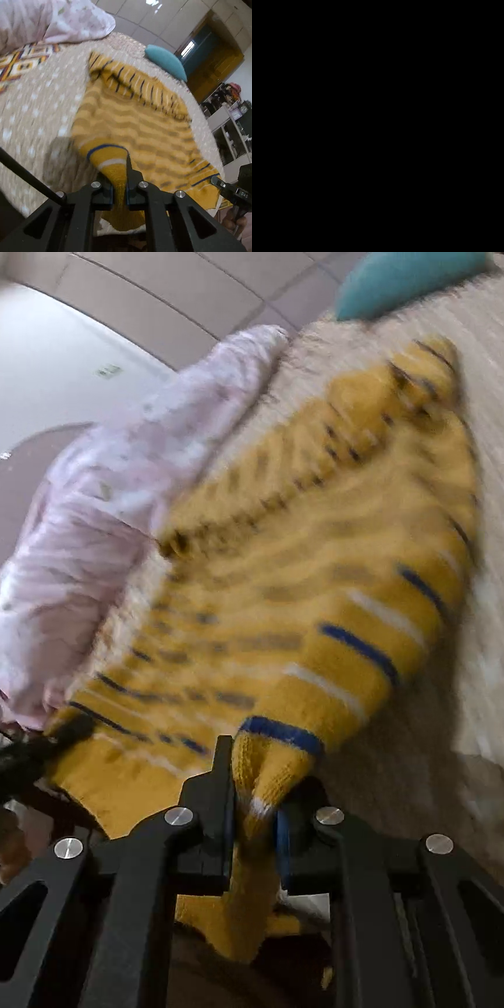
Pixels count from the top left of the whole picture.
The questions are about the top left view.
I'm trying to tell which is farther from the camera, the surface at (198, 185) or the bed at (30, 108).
surface at (198, 185)

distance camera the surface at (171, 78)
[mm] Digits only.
797

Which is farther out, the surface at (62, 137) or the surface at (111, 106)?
surface at (111, 106)

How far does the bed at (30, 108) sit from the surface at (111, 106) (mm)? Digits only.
165

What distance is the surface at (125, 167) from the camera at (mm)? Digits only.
99

